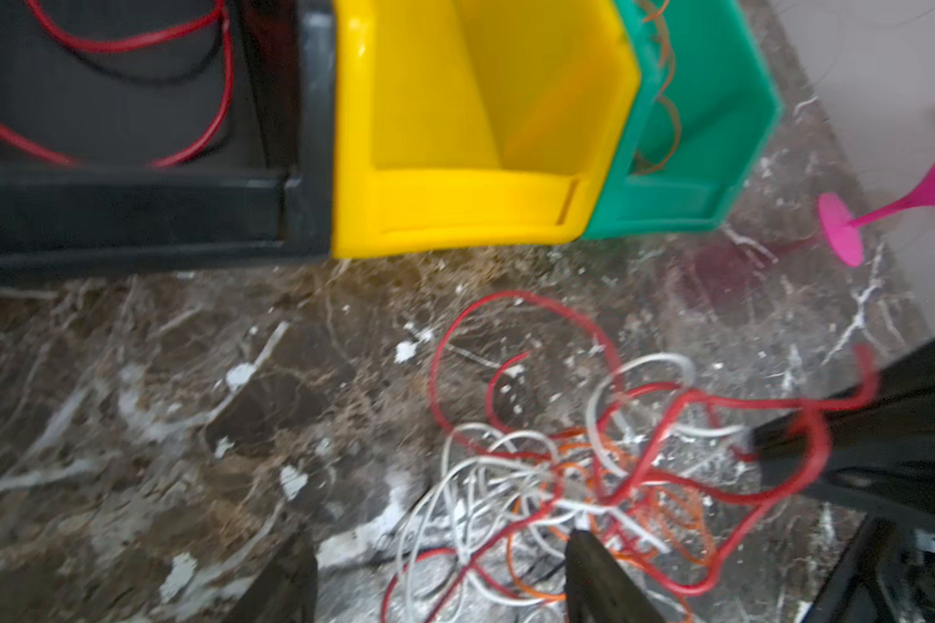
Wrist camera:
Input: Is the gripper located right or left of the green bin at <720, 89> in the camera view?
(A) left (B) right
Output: A
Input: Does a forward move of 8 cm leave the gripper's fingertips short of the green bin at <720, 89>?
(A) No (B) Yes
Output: B
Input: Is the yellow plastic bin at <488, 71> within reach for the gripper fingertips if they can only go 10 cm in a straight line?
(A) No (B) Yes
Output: A
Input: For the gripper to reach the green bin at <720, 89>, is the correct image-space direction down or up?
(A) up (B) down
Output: A
